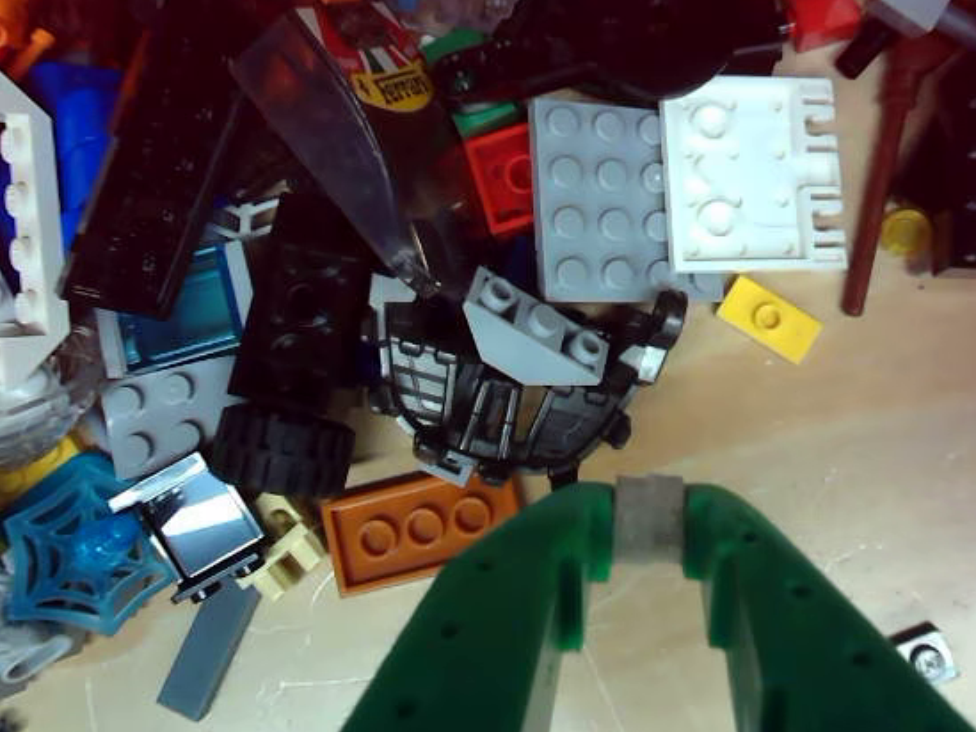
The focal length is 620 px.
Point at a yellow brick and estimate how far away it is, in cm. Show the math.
Position in the image: (756, 310)
Endpoints: (728, 294), (811, 345)
Span in the image = √((811 − 728)² + (345 − 294)²) = 97 px
Real span ≈ 2.4 cm
Distance = focal length × real span ÷ span in the image = 620 × 2.4 ÷ 97 = 15.3 cm
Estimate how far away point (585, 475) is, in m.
0.155
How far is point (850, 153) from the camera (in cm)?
15.8
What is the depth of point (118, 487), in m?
0.145
